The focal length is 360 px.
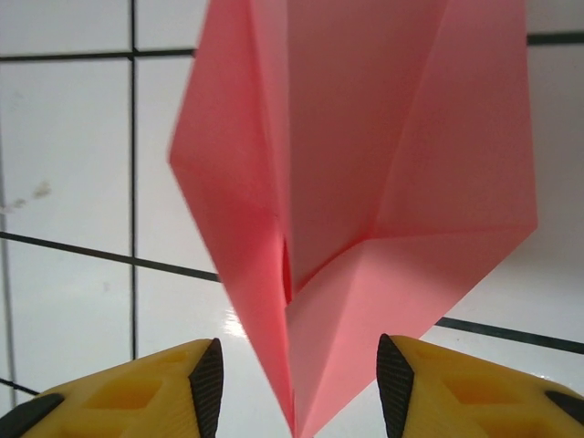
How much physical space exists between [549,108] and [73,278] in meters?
0.23

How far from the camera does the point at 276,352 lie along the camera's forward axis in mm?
145

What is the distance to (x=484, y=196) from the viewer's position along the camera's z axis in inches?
4.91

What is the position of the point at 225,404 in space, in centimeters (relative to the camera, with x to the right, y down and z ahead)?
(-3.2, 8.9, 17.6)

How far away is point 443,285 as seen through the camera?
0.13 m

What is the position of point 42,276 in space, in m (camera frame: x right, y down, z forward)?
(-0.146, 0.032, 0.210)

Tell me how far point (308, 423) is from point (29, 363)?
7.39 inches

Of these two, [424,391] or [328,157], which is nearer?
[424,391]

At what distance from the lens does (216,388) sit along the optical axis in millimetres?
90

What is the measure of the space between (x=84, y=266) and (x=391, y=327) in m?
0.16

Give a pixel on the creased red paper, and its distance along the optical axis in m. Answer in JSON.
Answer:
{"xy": [365, 137], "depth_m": 0.127}

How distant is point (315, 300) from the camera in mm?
135

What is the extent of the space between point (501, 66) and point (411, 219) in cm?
5.9

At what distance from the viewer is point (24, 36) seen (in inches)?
7.42

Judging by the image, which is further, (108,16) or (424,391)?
(108,16)

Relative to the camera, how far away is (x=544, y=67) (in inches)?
4.54

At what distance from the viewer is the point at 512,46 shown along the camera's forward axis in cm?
11.7

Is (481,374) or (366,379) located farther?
(366,379)
